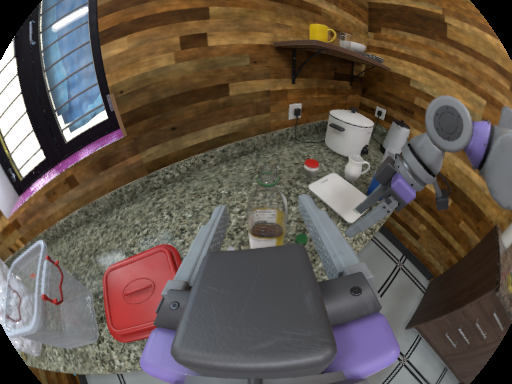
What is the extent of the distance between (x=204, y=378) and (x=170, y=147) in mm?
719

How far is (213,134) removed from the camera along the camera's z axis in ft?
2.275

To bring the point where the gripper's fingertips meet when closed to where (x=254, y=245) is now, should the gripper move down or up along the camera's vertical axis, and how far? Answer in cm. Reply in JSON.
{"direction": "down", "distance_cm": 10.4}

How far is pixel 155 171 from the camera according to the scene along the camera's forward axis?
2.091 feet

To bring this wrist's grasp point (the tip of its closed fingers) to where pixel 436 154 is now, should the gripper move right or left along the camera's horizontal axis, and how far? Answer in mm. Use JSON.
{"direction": "right", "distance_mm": 205}

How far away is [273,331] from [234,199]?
596mm

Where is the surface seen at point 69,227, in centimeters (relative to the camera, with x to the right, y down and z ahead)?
(-88.4, 16.8, 46.3)

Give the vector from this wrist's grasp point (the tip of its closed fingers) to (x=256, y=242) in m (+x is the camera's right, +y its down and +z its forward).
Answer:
(-0.006, 0.093, 0.193)

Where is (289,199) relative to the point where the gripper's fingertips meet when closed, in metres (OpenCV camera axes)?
(0.111, 0.011, 0.437)

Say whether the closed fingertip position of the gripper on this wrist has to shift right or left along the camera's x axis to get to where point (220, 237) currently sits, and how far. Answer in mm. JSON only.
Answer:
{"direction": "left", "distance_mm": 35}

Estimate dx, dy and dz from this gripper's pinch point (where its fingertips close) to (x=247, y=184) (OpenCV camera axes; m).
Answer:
(-0.040, -0.045, 0.504)

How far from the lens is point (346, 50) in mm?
466

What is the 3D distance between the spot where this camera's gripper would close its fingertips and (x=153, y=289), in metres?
0.406

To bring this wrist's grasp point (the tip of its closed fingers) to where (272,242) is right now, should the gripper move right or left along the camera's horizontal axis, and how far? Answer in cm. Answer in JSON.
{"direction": "right", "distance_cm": 2.8}

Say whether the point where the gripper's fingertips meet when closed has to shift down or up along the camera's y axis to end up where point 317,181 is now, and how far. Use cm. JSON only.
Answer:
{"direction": "up", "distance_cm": 5.6}

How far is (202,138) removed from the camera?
677 millimetres

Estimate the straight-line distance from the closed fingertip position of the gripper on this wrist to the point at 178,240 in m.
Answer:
0.429

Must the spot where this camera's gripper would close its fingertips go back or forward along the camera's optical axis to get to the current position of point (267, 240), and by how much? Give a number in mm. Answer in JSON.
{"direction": "forward", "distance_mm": 181}

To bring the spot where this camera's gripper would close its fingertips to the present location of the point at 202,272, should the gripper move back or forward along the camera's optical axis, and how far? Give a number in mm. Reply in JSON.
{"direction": "back", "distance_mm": 126}

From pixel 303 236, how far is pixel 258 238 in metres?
0.182
